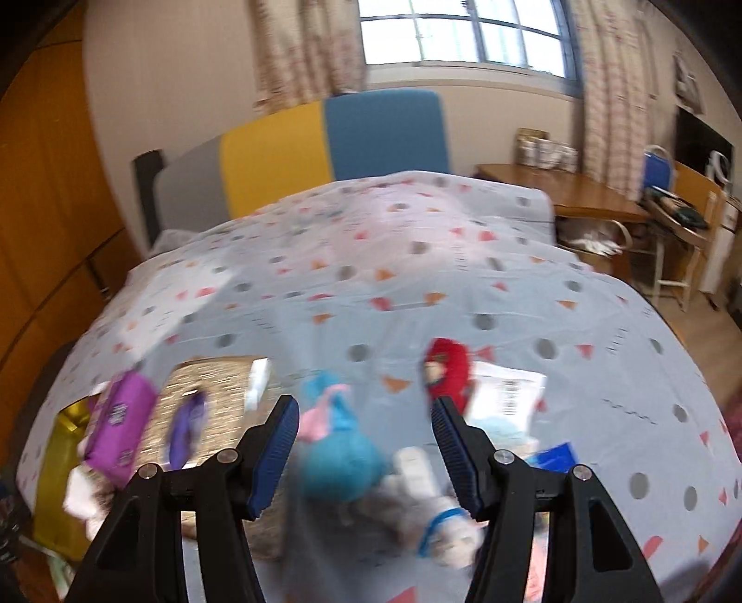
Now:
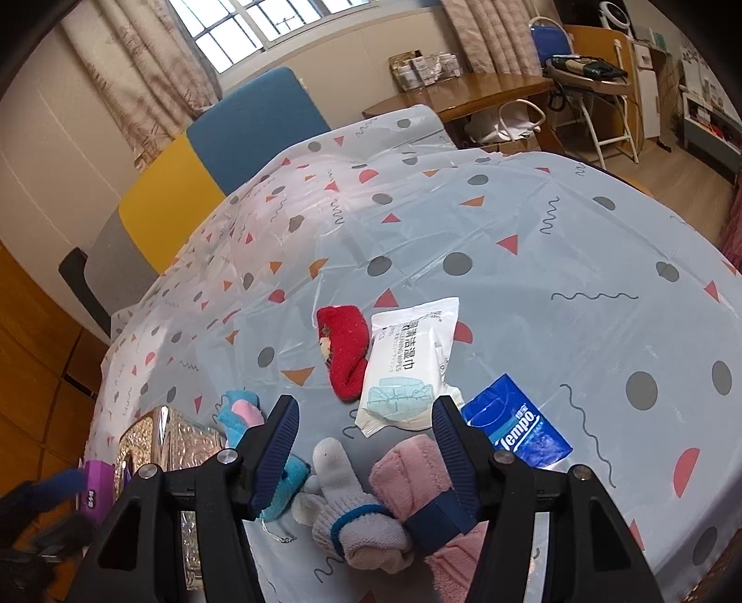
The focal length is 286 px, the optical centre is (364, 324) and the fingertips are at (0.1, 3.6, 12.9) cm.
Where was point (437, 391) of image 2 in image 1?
[526, 438]
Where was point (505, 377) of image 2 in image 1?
[567, 444]
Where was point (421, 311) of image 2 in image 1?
[515, 374]
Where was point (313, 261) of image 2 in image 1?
[432, 291]
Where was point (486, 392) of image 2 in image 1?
[554, 450]
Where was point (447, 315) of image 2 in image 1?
[537, 385]
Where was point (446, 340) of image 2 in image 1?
[533, 404]
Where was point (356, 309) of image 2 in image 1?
[468, 351]
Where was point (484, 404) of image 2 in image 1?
[551, 458]
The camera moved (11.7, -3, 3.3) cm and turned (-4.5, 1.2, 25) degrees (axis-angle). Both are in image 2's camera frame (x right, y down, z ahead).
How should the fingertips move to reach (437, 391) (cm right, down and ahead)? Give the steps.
Match in image 1: (526, 438)
Lens distortion: too large to triangulate
Depth by eye: about 18.7 cm
Right of the camera: about 5.0 cm
Down from the camera: about 4.6 cm
From the fingertips = (right, down, depth) - fingertips = (5.0, 4.6, 18.7) - (0.1, 3.6, 12.9) = (4.9, 1.0, 5.8) cm
Between the fingers? no
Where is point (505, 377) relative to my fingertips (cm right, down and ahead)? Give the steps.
Match in image 1: (567, 444)
Lens distortion: too large to triangulate
Depth by eye: about 17.6 cm
Right of the camera: about 9.7 cm
Down from the camera: about 3.7 cm
From the fingertips = (right, down, depth) - fingertips = (9.7, 3.7, 17.6) - (0.1, 3.6, 12.9) = (9.6, 0.1, 4.7) cm
Between the fingers? no
